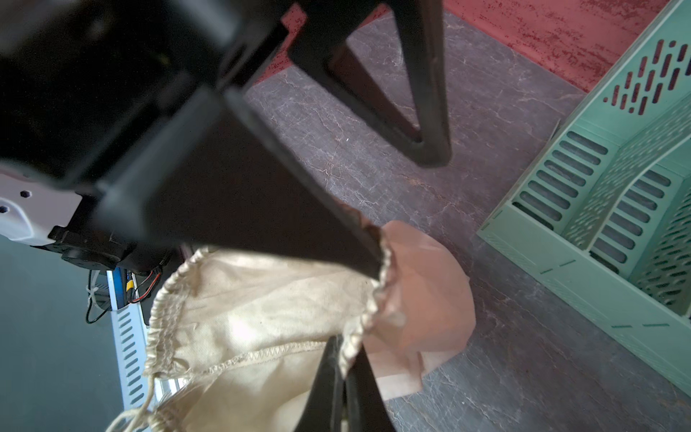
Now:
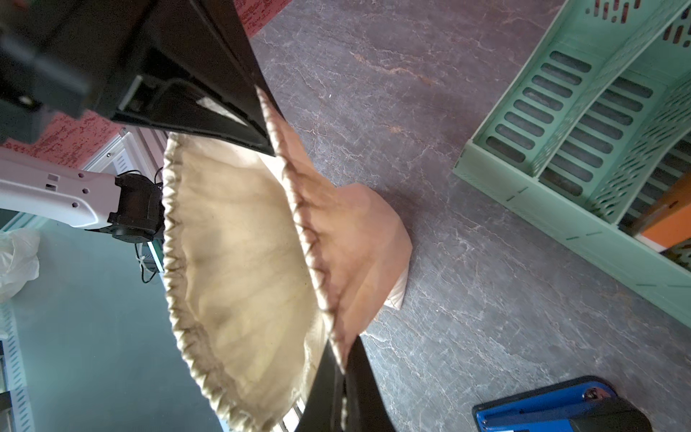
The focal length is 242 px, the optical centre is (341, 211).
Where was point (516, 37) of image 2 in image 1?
[532, 115]
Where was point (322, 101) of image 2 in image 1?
[338, 143]
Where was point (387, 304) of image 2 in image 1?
[399, 387]
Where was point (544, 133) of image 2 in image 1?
[570, 206]
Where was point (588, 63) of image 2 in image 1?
[604, 146]
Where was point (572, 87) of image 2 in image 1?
[592, 166]
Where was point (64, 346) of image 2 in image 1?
out of view
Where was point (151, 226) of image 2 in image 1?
[115, 252]
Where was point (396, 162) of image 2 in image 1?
[415, 215]
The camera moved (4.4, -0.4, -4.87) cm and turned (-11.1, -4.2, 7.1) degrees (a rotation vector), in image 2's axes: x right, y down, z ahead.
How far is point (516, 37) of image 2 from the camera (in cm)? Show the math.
Same point in image 1: (532, 115)
Lens distortion: small, but non-square pixels can throw off triangulation
Estimated depth ≈ 40.6 cm
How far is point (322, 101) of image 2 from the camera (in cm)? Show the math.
Same point in image 1: (338, 143)
Lens distortion: small, but non-square pixels can throw off triangulation
Estimated depth ≈ 46.5 cm
